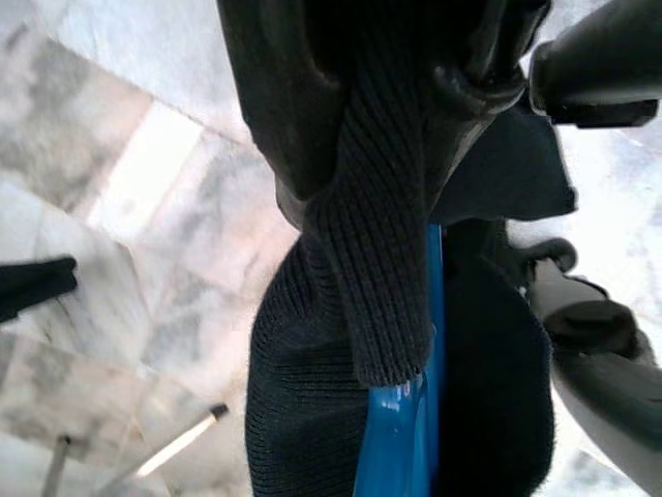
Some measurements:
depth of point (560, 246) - 0.682 m.
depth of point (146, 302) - 0.871 m.
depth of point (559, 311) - 0.416 m.
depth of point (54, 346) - 0.942 m.
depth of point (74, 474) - 1.029 m.
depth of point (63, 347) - 0.938 m.
